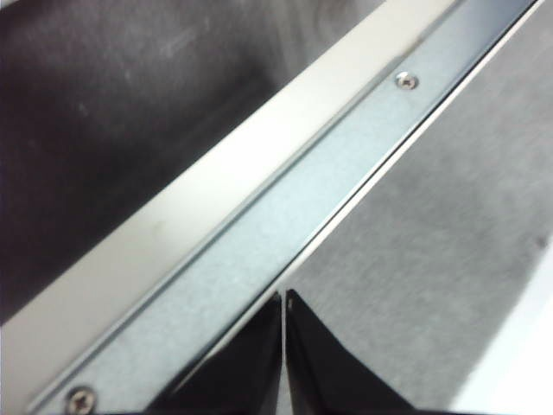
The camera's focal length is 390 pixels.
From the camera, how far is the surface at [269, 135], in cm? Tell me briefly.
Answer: The surface at [269, 135] appears at a camera distance of 11.7 centimetres.
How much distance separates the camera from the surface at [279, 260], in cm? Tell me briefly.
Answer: Looking through the camera, the surface at [279, 260] is about 10.2 centimetres away.
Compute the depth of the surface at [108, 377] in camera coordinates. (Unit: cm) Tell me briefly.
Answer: The depth of the surface at [108, 377] is 9.2 centimetres.
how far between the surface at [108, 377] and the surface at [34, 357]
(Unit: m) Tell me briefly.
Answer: Going straight from the surface at [108, 377] to the surface at [34, 357] covers 0.021 metres.
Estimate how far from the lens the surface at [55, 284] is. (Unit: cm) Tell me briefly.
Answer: In this image, the depth of the surface at [55, 284] is roughly 10.3 centimetres.
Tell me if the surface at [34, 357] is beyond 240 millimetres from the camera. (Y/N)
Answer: N
